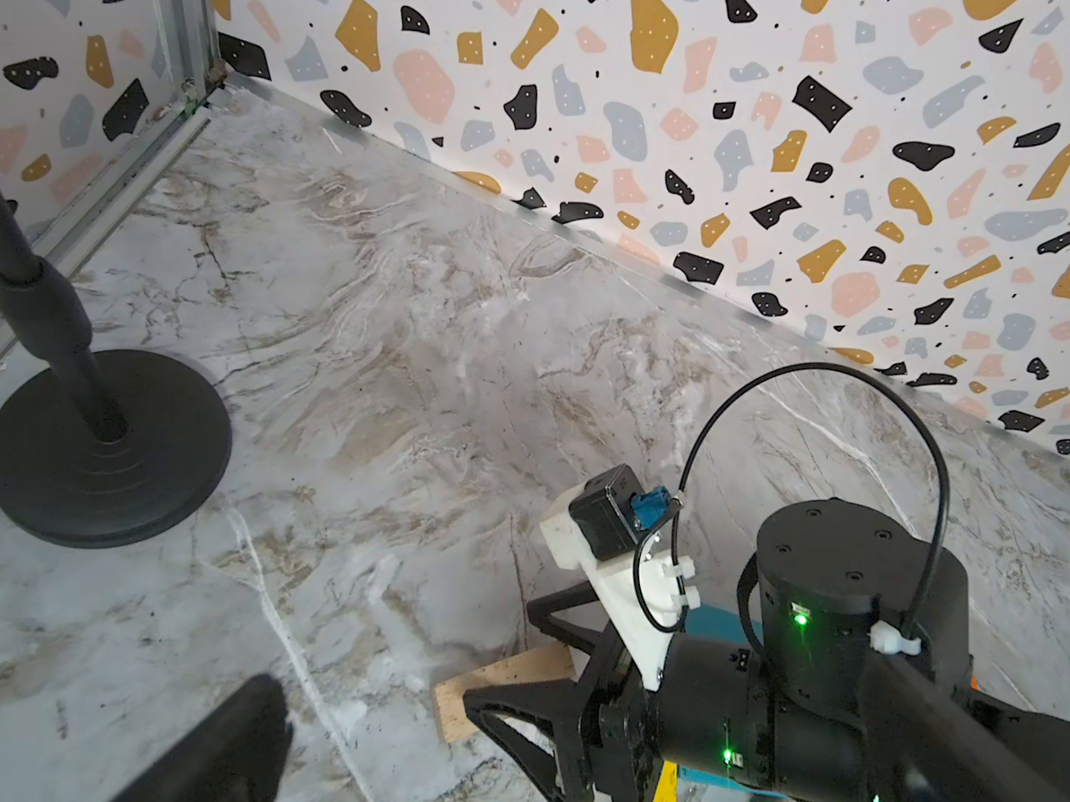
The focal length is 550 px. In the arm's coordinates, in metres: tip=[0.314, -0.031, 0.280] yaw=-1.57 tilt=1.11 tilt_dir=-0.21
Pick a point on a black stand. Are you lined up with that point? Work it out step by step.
Black stand: pixel (101, 469)
Spot straight below the gripper: (364, 760)
Error right in the image: about -0.165 m
Error up in the image: about 0.125 m
Image right, in the arm's axes = (cos(yaw), sin(yaw)) = (cos(-1.57), sin(-1.57)) = (0.001, -1.000)
Image up, in the arm's axes = (-sin(yaw), cos(yaw)) = (1.000, 0.001)
Move = error right * image right + error up * image up = -0.165 * (0.001, -1.000) + 0.125 * (1.000, 0.001) = (0.125, 0.165) m
New position = tip + move = (0.314, -0.031) + (0.125, 0.165) = (0.439, 0.134) m
Distance to move = sqrt(0.125^2 + 0.165^2) = 0.207 m
Lined up (within 0.02 m)? 0.207 >= 0.02, so no
